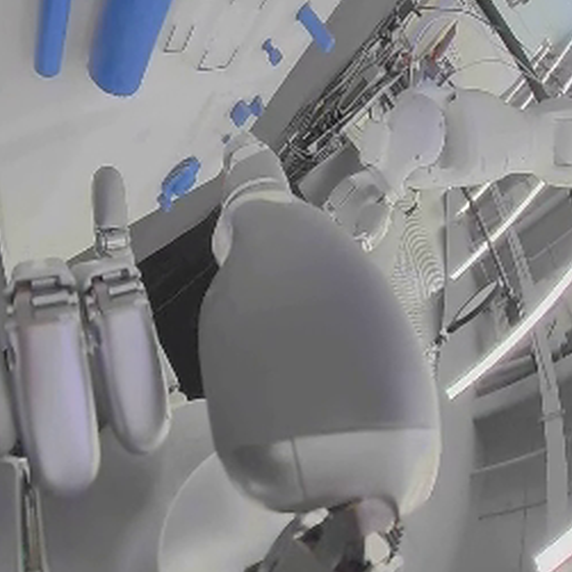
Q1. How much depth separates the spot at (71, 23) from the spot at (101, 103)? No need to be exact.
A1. 61 millimetres

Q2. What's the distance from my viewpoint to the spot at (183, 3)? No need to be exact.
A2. 140 millimetres

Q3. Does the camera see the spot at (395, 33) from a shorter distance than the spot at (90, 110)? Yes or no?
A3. No

